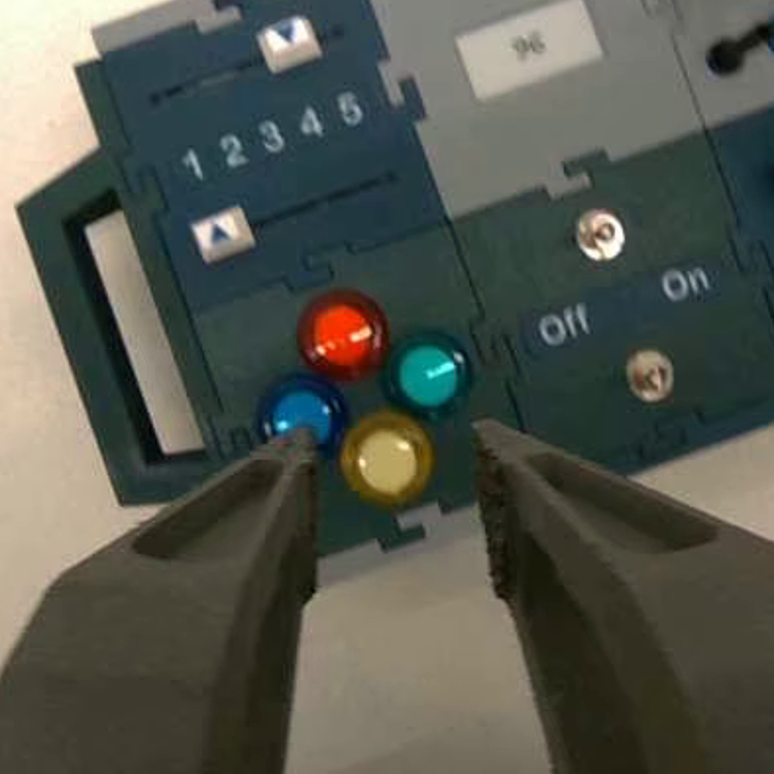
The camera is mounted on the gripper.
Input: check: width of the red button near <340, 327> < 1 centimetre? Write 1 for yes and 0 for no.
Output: 0
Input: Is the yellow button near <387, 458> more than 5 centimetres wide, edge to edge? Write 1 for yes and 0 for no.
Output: 0
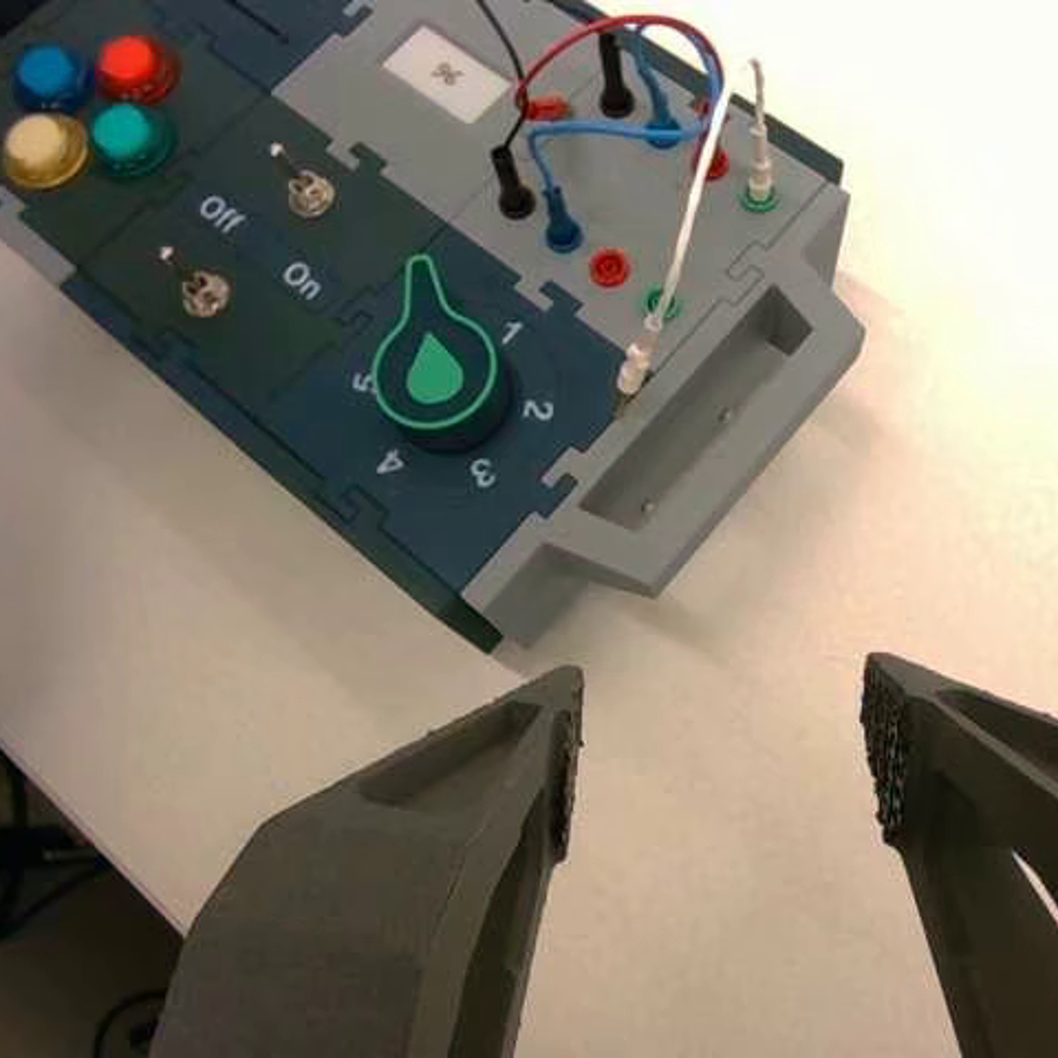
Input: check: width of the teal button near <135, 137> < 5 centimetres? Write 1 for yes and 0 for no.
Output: 1
